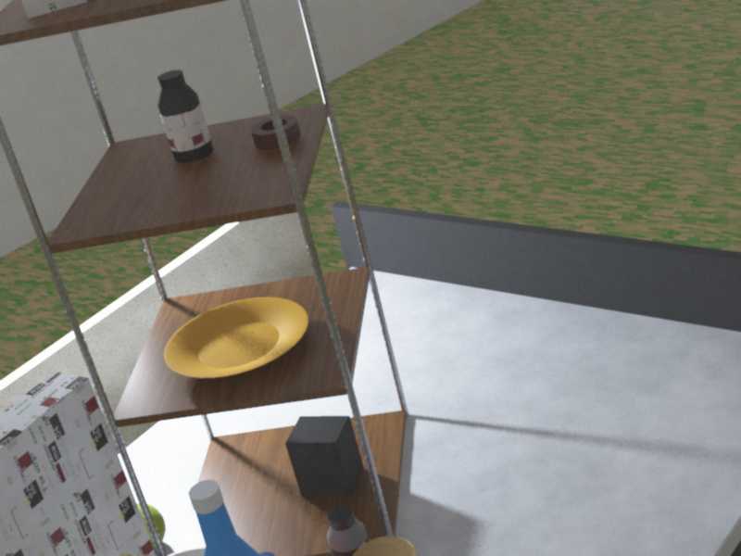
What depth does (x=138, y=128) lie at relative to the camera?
4.98 metres

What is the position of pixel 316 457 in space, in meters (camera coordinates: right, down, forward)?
(-0.069, 0.227, 1.614)

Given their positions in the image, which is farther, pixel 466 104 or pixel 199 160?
pixel 466 104

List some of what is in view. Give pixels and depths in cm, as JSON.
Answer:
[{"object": "box", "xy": [325, 456], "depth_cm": 160.9}, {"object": "bottle", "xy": [345, 532], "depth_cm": 146.6}]

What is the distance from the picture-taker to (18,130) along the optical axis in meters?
4.63

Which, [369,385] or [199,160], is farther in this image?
[369,385]

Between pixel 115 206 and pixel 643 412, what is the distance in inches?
28.89

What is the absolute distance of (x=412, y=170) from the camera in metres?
4.56

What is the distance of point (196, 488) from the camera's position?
1.22 m

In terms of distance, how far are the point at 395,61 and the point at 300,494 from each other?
164.99 inches

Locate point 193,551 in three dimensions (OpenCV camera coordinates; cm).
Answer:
(-21.5, 33.1, 154.5)

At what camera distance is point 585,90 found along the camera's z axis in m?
4.87

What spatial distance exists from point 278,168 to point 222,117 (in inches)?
153.75

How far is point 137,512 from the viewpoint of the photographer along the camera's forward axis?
153.0cm

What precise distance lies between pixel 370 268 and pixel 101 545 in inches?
19.20

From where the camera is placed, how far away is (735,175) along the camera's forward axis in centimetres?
397.1

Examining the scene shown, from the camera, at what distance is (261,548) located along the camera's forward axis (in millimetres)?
1582

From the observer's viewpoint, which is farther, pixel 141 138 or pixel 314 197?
pixel 314 197
